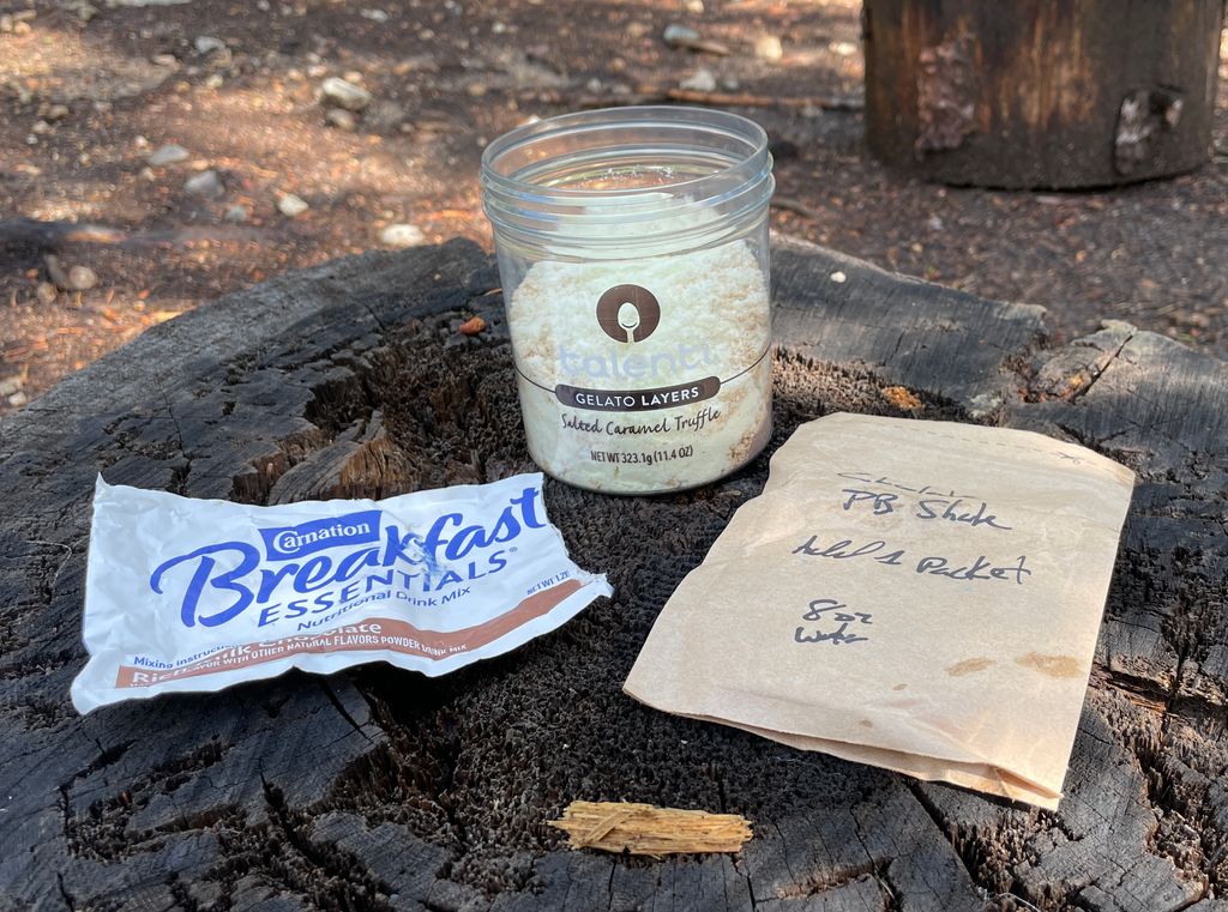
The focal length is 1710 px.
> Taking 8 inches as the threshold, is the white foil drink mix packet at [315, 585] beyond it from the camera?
yes
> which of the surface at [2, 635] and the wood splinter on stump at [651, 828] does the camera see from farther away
surface at [2, 635]
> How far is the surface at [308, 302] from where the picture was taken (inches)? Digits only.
26.6
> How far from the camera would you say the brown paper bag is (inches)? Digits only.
18.7
